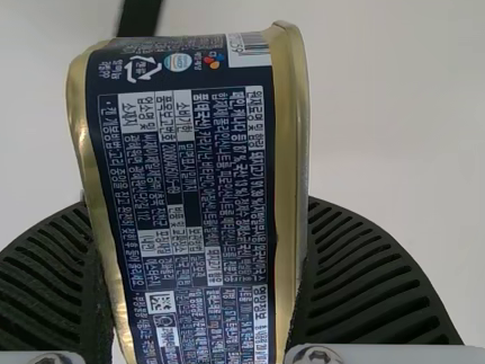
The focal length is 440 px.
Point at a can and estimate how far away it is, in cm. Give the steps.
Position in the image: (190, 125)
Edge pixels: (89, 213), (306, 190)
Apparent span = sqrt((306 - 89)^2 + (213 - 190)^2) = 218 px
Actual span ≈ 4.7 cm
Distance = focal length * actual span / apparent span = 440 * 4.7 / 218 = 9.5 cm
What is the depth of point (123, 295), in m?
0.102
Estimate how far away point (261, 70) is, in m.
0.086
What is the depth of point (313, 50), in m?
0.232
